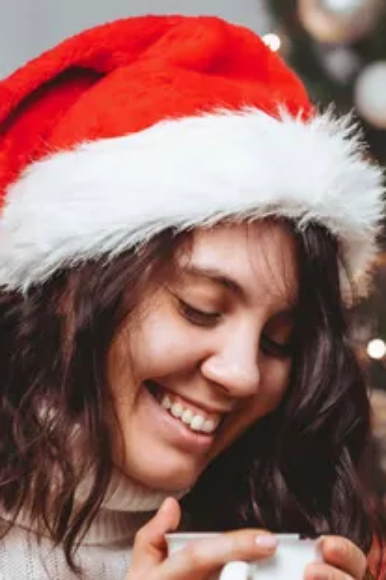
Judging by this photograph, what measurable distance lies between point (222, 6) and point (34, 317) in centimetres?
155

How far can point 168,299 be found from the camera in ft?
3.41

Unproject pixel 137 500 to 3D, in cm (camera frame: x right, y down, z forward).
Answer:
(-4, 17, 110)

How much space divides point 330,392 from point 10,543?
0.94 feet

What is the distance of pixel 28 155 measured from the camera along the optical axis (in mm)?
1161

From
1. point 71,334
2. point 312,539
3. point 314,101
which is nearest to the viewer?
point 312,539

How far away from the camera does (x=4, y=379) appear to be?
110 centimetres

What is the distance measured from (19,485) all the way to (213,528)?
214mm

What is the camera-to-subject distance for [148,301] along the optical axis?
1.04 m

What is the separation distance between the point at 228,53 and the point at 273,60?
0.05m

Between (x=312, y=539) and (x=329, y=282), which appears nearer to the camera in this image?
(x=312, y=539)

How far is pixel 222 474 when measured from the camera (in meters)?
1.20

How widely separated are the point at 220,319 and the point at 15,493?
0.69 ft

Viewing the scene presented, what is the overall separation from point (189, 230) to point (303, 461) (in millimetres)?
246

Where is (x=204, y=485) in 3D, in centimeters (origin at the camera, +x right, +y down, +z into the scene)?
(1, 17, 121)

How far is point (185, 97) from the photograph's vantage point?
110cm

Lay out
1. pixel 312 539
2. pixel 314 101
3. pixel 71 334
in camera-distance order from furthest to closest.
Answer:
pixel 314 101 > pixel 71 334 > pixel 312 539

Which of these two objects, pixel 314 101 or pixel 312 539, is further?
pixel 314 101

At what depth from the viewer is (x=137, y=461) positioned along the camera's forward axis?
1024 mm

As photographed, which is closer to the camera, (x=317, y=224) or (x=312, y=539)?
(x=312, y=539)

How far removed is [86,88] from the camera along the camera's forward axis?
1.18 m

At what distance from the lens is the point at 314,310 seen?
44.0 inches

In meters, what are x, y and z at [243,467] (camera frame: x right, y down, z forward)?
(0.04, 0.15, 1.19)
